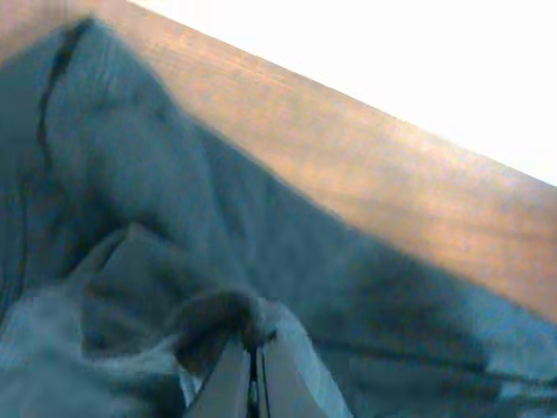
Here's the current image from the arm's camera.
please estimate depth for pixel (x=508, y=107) Looks like 41.3 centimeters.
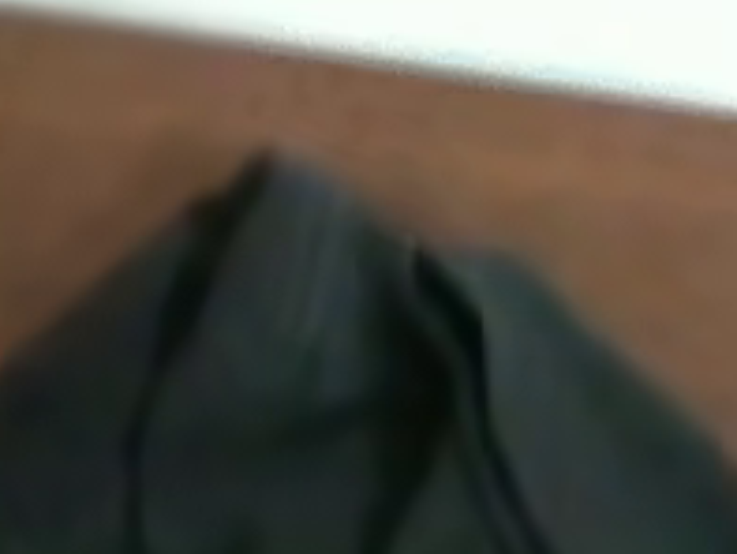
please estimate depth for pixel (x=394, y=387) Looks like 21.1 centimeters.
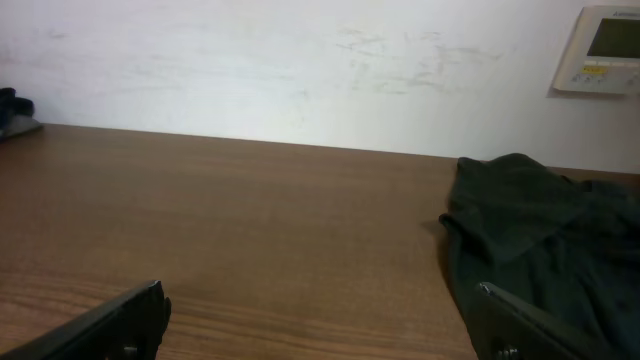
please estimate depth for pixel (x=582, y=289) Looks like 33.2 centimeters.
